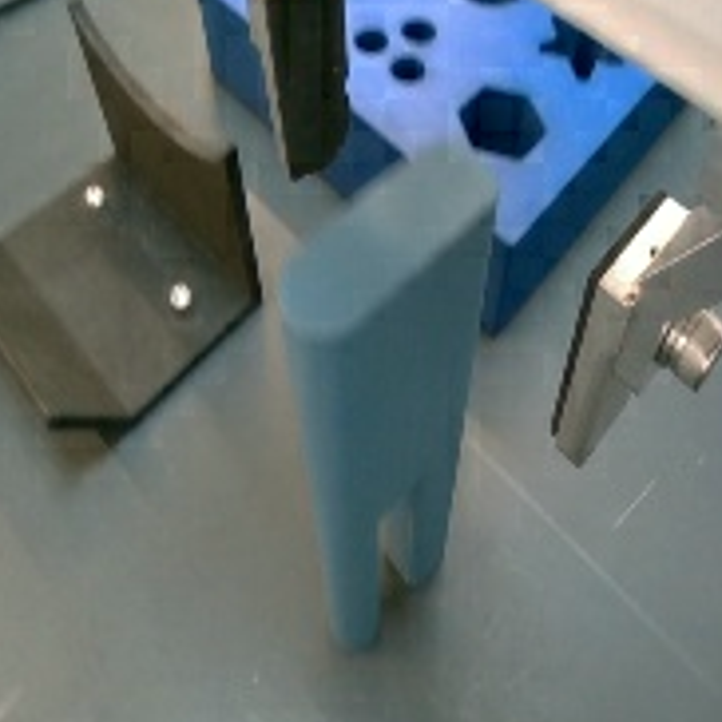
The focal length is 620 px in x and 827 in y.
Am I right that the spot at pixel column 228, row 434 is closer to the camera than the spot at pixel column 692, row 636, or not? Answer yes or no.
no
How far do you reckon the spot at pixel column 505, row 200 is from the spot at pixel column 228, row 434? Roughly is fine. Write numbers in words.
fifteen centimetres
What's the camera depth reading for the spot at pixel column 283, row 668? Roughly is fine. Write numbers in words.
twenty-four centimetres
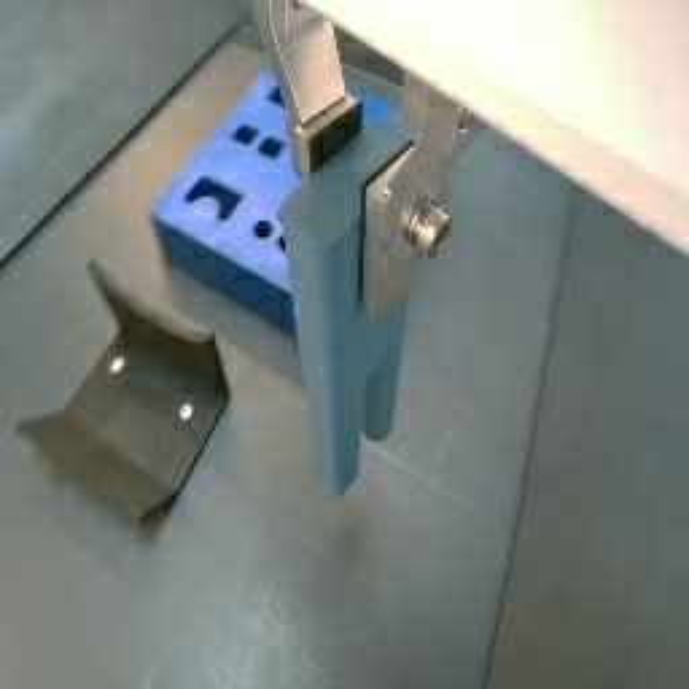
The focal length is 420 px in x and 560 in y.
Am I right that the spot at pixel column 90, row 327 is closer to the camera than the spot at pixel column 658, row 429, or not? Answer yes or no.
no
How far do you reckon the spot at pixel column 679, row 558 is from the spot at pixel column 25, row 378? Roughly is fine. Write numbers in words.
fifty centimetres
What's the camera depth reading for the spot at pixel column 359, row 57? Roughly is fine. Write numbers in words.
fifty-nine centimetres
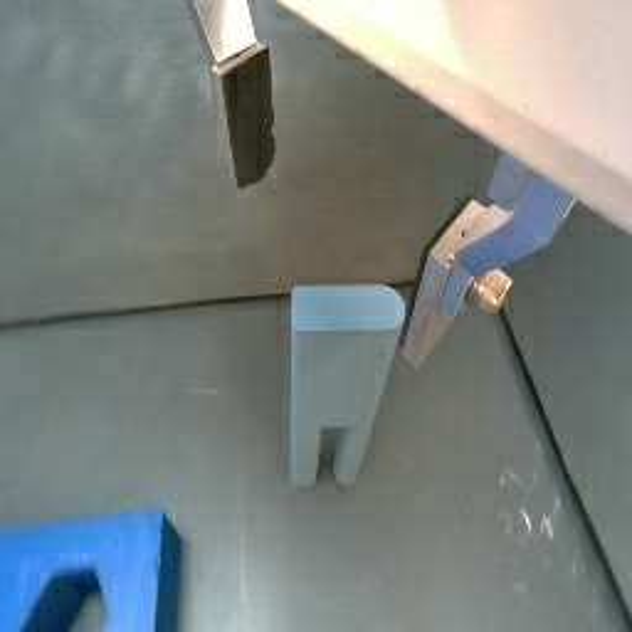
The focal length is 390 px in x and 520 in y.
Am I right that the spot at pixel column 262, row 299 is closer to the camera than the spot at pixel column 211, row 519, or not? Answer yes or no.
no
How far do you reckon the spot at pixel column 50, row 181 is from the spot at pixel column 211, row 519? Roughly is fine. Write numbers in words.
twenty-five centimetres
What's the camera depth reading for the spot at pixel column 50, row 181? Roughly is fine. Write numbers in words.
thirty-two centimetres
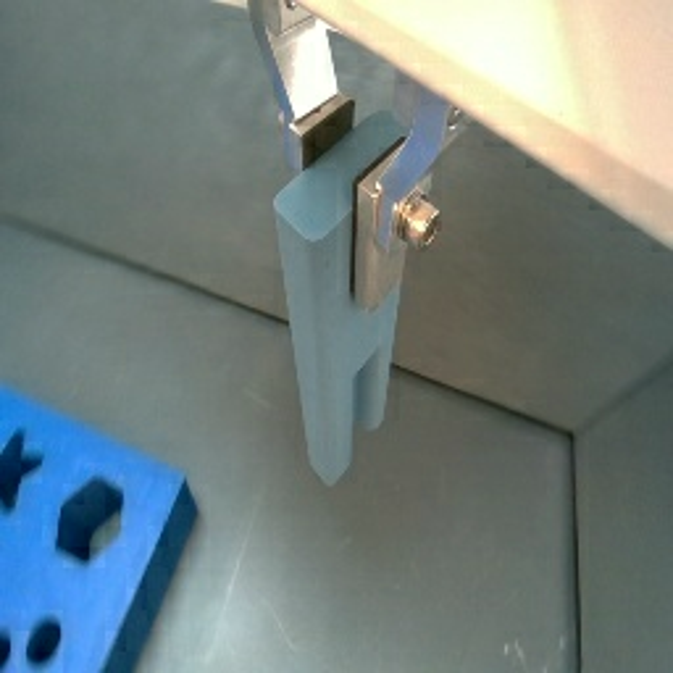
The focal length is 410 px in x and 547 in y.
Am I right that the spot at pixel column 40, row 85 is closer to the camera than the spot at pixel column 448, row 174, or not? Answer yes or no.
no
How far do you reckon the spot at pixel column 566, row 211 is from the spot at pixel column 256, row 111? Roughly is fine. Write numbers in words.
twenty-eight centimetres
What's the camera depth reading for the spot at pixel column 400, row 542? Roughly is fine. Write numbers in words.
thirty-two centimetres
